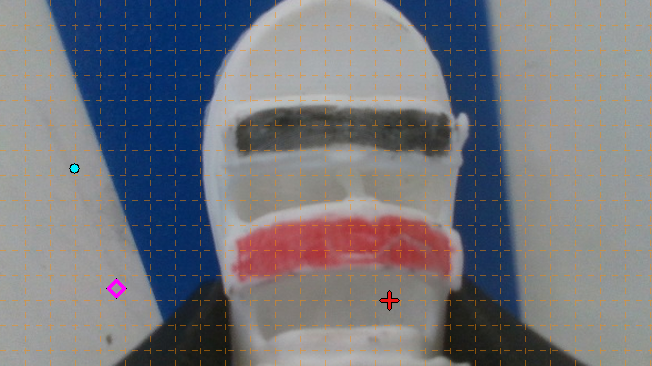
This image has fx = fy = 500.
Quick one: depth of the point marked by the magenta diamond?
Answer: 13.9 cm
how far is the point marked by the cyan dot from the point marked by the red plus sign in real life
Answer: 8.9 cm
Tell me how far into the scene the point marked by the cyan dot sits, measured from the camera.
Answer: 12.9 cm
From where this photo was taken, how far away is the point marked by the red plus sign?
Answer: 8.8 cm
